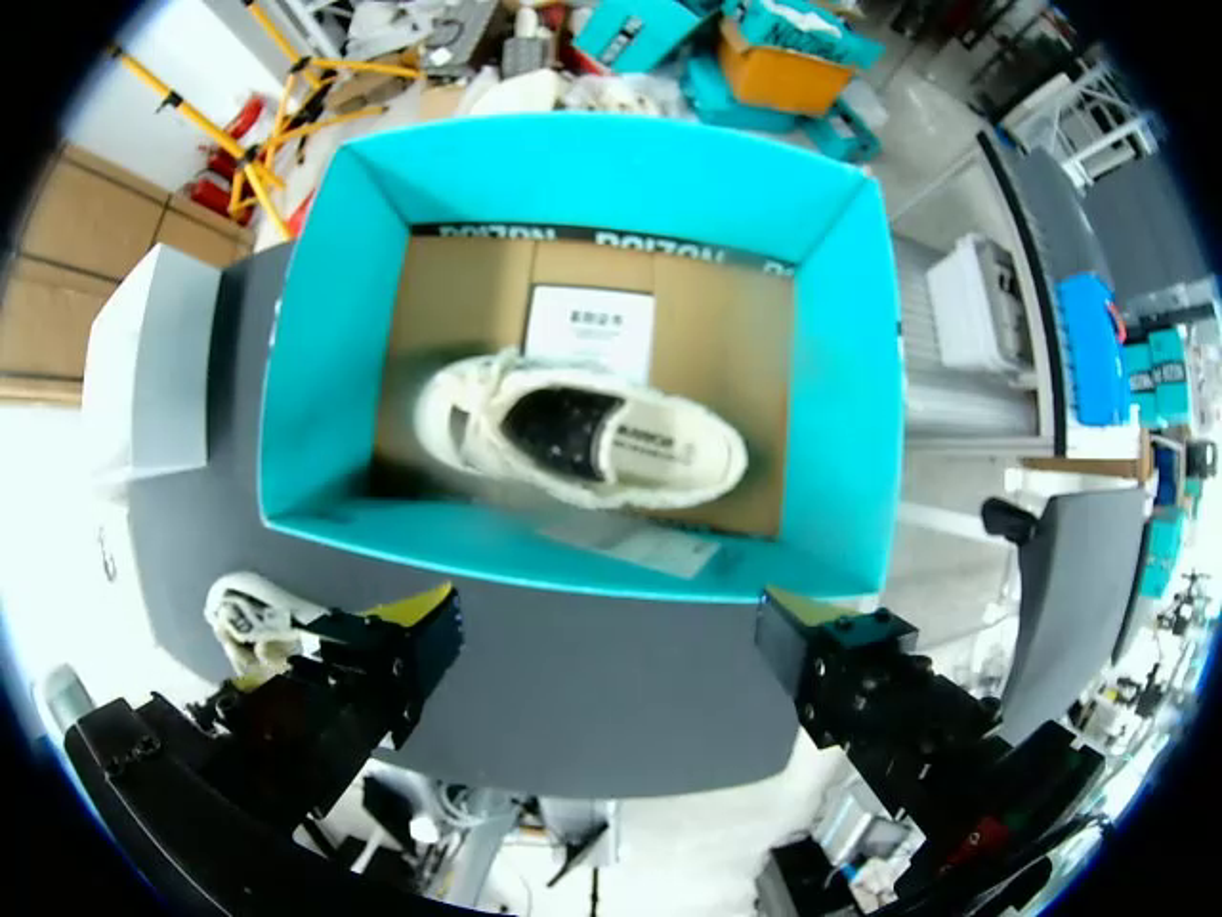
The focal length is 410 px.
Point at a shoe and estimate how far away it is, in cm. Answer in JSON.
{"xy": [600, 440], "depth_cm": 27.9}
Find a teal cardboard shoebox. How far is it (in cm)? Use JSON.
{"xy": [812, 214], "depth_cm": 25.4}
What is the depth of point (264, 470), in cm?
19.0
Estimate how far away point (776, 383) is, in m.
0.343
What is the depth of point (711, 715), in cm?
35.1
